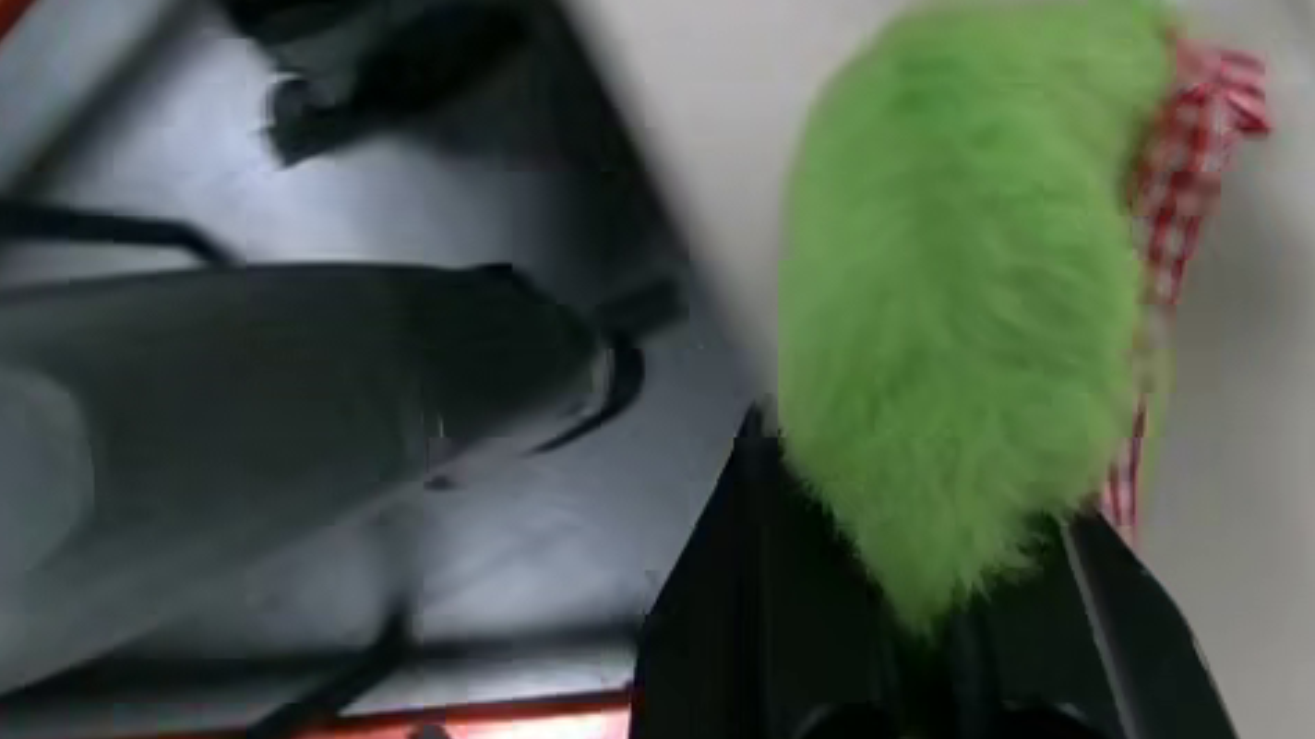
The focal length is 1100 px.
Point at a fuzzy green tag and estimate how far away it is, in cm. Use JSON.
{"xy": [959, 275], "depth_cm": 6.9}
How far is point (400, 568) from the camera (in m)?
0.820
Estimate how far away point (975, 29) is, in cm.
8.1
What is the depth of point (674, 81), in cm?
14.3
